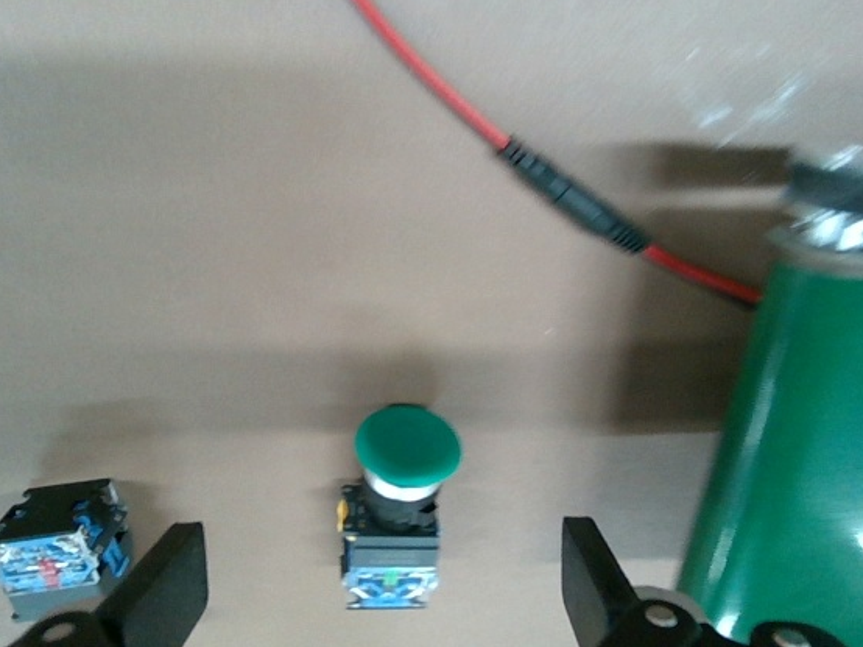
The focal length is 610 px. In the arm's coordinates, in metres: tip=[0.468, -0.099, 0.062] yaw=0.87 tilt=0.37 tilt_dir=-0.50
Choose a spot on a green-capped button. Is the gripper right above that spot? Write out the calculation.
Green-capped button: at (408, 446)
Spot straight below the gripper: (382, 387)
Offset right in the picture ≈ 0.008 m
Offset up in the picture ≈ -0.010 m
Picture right, in the arm's axes = (cos(yaw), sin(yaw)) = (cos(0.87), sin(0.87)) = (0.645, 0.764)
Picture up, in the arm's axes = (-sin(yaw), cos(yaw)) = (-0.764, 0.645)
Move = offset right · picture right + offset up · picture up = 0.008 · (0.645, 0.764) + (-0.010) · (-0.764, 0.645) = (0.013, 0.000) m
Goal = tip + move = (0.468, -0.099) + (0.013, 0.000) = (0.481, -0.099) m
Length of the move = √(0.013² + 0.000²) = 0.013 m
Lined up (within 0.02 m)? 0.013 < 0.02, so yes
